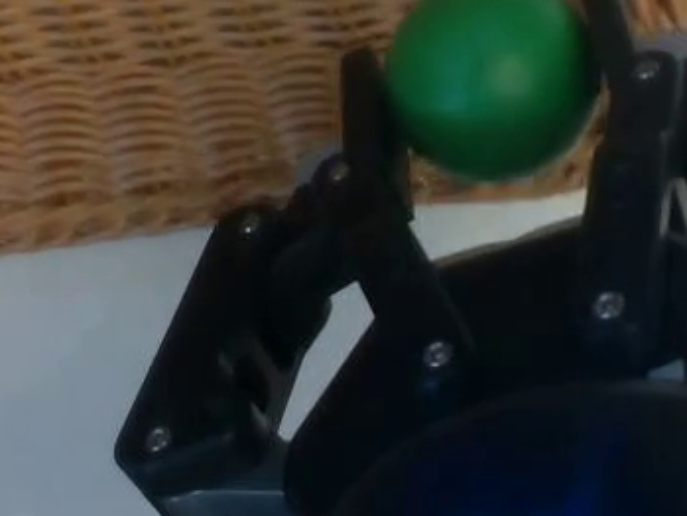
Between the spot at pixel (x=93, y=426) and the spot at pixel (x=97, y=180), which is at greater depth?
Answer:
The spot at pixel (x=93, y=426)
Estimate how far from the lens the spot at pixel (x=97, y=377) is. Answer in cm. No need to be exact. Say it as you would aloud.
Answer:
Forty-four centimetres
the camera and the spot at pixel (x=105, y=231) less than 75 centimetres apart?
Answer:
Yes
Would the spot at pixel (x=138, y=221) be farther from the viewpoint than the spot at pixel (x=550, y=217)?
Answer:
No
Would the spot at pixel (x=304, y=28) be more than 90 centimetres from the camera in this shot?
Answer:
No
